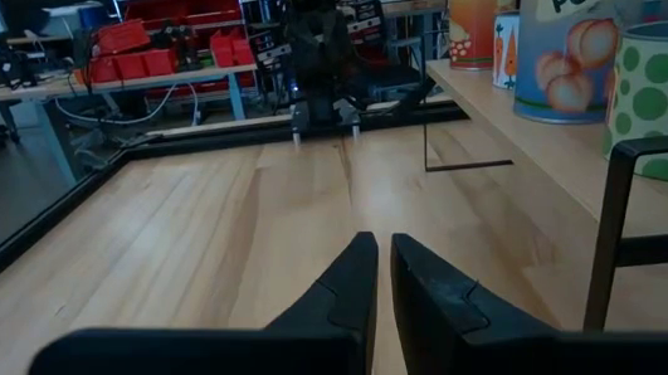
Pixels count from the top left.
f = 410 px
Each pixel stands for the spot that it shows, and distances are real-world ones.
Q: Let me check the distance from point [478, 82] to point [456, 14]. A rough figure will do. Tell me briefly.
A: 9 cm
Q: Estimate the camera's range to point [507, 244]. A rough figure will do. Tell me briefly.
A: Maybe 39 cm.
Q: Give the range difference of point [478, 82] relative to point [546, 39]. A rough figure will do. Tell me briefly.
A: Roughly 14 cm.
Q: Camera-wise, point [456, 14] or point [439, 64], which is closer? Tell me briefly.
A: Point [456, 14].
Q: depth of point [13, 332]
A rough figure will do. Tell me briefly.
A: It's roughly 37 cm from the lens.
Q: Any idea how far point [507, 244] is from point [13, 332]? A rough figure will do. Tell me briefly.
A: ~46 cm
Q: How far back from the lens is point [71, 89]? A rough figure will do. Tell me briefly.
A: About 243 cm from the camera.
